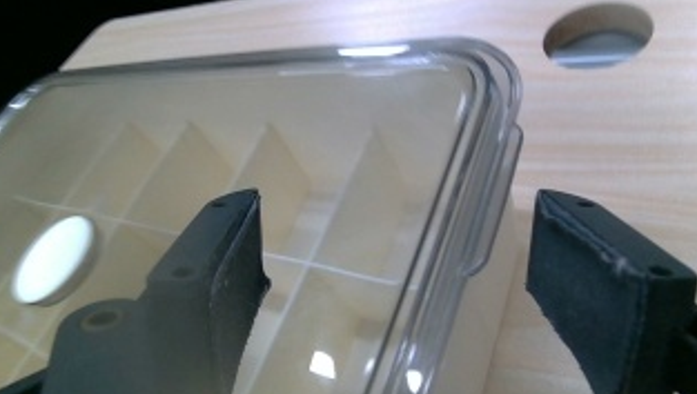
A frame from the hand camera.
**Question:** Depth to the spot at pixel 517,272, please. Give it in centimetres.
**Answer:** About 18cm.

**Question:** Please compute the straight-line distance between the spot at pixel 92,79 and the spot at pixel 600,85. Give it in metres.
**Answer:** About 0.26m.

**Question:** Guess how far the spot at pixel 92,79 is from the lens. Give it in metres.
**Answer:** About 0.26m.

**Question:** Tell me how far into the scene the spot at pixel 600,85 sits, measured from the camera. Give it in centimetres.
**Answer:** About 22cm.

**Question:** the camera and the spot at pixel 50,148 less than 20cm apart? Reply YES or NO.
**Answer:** NO.

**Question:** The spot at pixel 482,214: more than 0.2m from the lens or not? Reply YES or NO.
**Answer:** NO.

